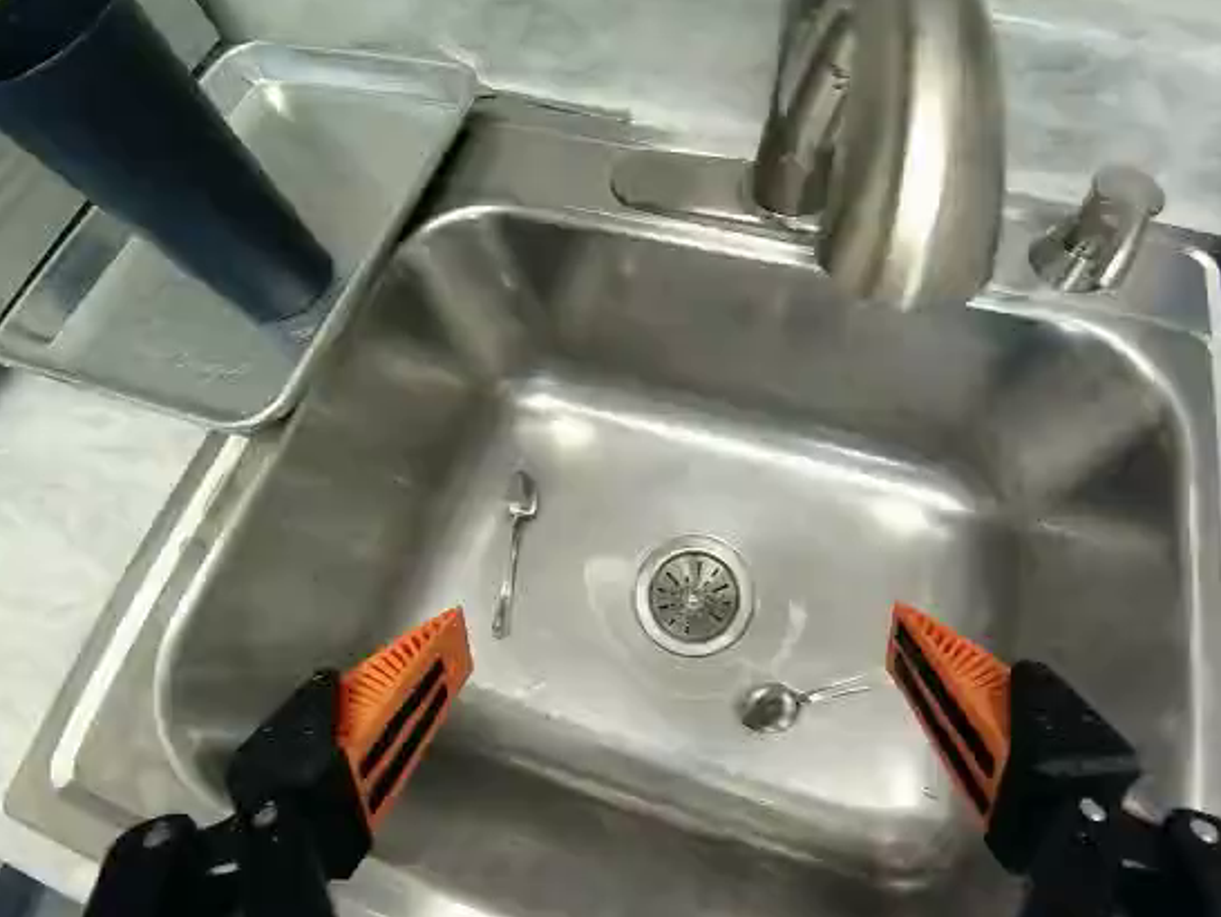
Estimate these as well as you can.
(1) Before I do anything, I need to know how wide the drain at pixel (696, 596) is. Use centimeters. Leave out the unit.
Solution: 10.6
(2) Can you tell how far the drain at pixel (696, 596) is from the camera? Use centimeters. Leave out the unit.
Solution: 50.1
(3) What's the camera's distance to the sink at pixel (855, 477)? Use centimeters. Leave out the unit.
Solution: 52.0
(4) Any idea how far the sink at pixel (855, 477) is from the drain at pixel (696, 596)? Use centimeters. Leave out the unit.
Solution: 19.1
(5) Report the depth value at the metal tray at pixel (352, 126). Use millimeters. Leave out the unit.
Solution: 429
